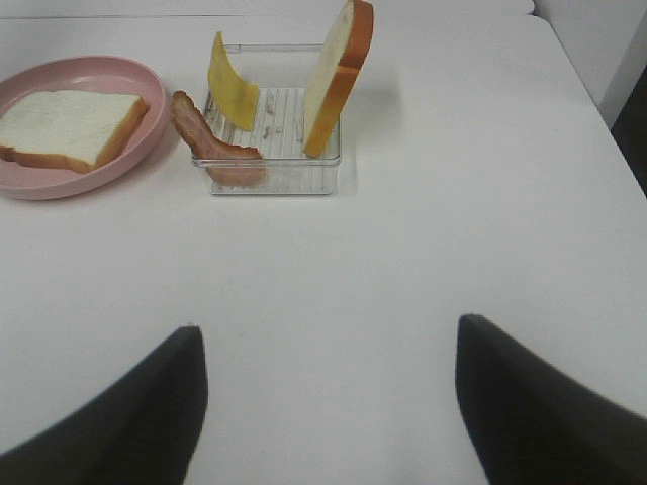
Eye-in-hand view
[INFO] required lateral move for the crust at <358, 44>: right
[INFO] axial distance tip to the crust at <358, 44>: 0.319 metres
